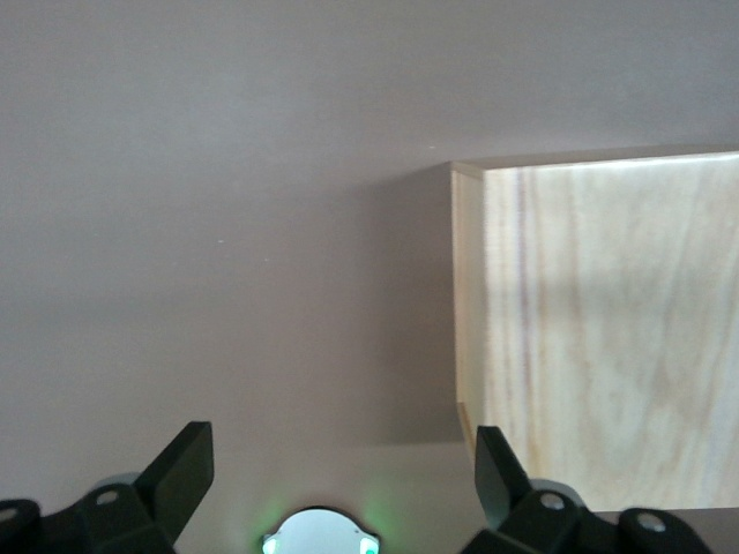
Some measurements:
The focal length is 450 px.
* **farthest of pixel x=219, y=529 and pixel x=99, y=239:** pixel x=219, y=529
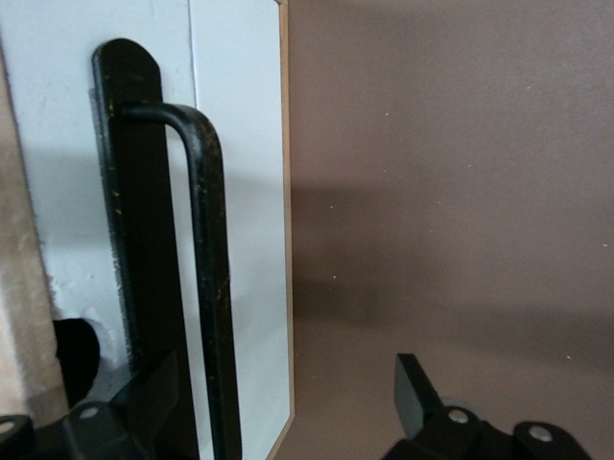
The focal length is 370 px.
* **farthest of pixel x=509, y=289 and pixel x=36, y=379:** pixel x=509, y=289
